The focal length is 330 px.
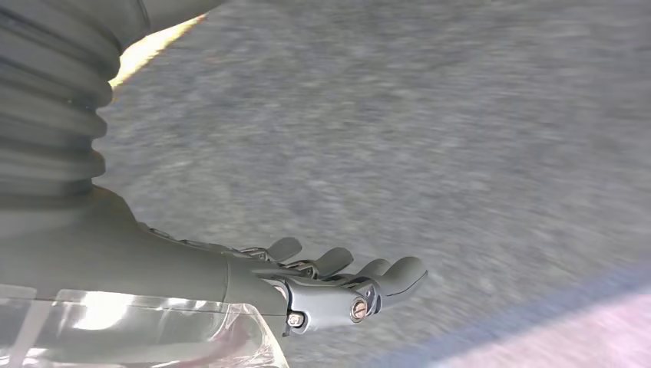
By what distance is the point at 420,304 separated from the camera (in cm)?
107.4

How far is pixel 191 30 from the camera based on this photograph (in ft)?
2.769
